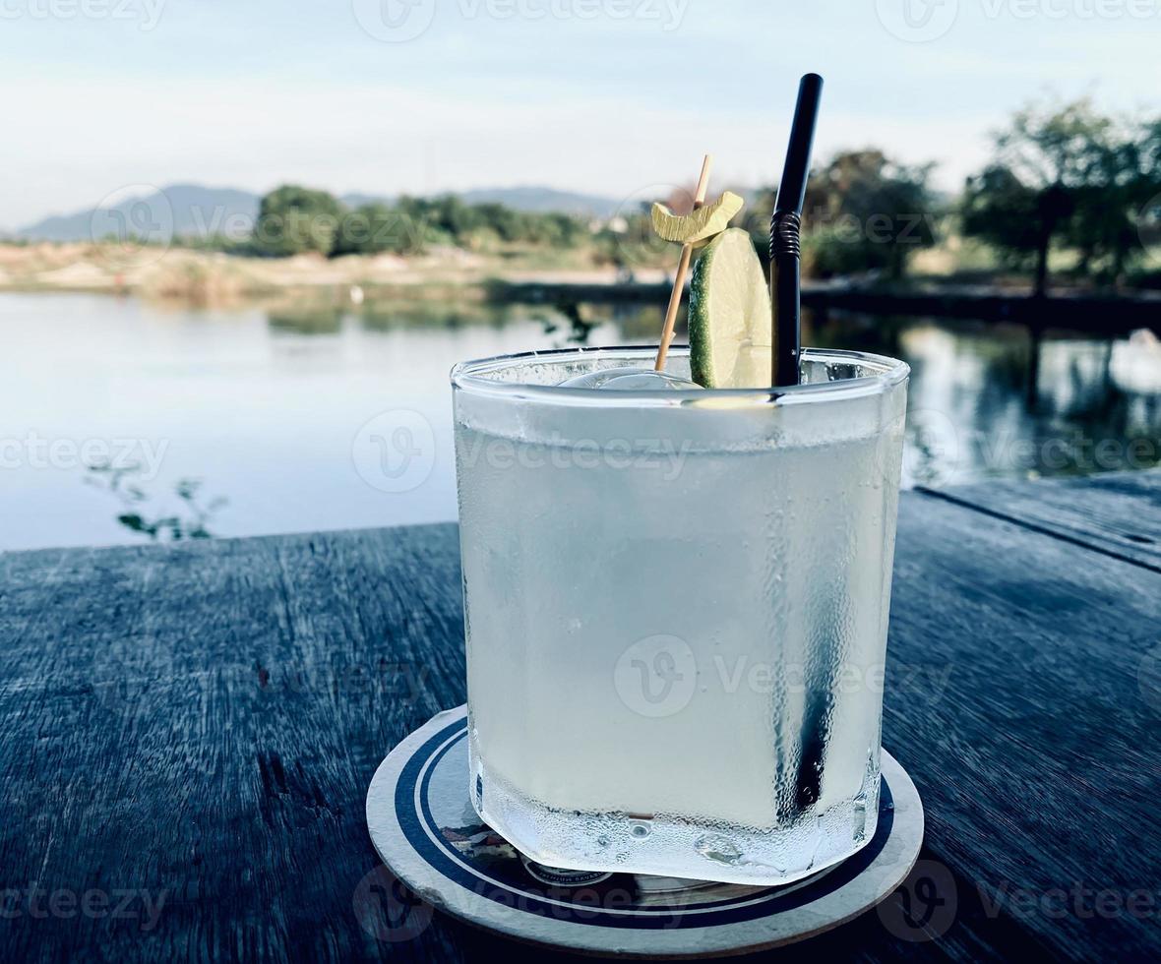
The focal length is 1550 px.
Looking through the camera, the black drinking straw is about 0.275 meters away.
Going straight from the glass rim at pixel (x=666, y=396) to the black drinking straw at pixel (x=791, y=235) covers 0.042 meters.
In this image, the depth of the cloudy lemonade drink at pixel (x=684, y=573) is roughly 0.267 meters.
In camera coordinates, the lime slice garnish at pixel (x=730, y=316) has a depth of 0.289 meters.
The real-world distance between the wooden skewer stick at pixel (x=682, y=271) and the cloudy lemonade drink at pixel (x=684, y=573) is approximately 0.068 meters.
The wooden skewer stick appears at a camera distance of 0.304 meters.
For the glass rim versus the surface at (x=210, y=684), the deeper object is the surface at (x=210, y=684).
